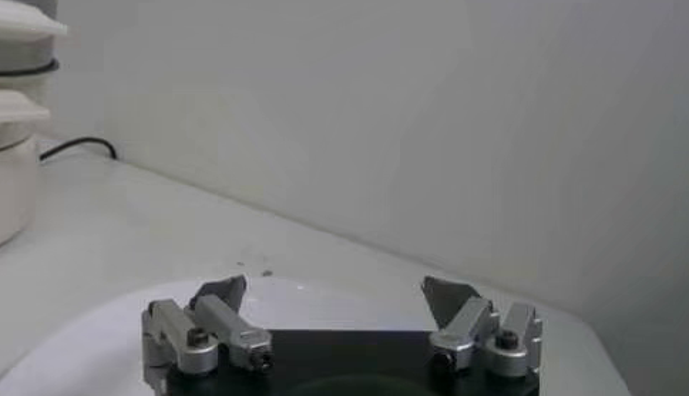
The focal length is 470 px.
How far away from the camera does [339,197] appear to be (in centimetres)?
58.0

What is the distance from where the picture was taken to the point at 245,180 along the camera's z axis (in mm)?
604

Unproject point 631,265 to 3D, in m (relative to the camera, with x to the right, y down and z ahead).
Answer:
(0.306, 0.072, 0.522)

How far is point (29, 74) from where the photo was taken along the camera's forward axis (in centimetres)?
32.1

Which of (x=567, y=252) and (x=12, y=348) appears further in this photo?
(x=567, y=252)

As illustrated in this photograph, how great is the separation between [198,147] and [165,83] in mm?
95

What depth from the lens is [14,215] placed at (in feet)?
1.191

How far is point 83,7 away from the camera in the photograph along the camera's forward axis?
23.52 inches

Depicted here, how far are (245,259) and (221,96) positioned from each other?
231 mm

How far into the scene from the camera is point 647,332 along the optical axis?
538mm

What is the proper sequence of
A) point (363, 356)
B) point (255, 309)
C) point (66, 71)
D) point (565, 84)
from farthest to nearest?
1. point (66, 71)
2. point (565, 84)
3. point (255, 309)
4. point (363, 356)

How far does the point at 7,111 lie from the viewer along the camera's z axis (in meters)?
0.285

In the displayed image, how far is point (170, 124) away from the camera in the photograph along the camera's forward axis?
61.0 cm

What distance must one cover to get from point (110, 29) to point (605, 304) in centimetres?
69.8

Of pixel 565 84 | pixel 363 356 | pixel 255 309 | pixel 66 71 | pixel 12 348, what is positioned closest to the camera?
pixel 363 356

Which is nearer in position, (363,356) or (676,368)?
(363,356)

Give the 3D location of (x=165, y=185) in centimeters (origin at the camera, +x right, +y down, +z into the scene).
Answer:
(-23.5, -1.6, 59.5)

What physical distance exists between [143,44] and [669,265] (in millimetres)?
671

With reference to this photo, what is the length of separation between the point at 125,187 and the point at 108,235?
138 millimetres

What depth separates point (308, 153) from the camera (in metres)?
0.575

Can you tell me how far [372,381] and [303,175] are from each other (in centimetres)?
45.4

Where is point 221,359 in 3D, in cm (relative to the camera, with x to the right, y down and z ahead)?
(-3.9, 5.1, 14.7)

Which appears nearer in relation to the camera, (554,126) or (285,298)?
(285,298)
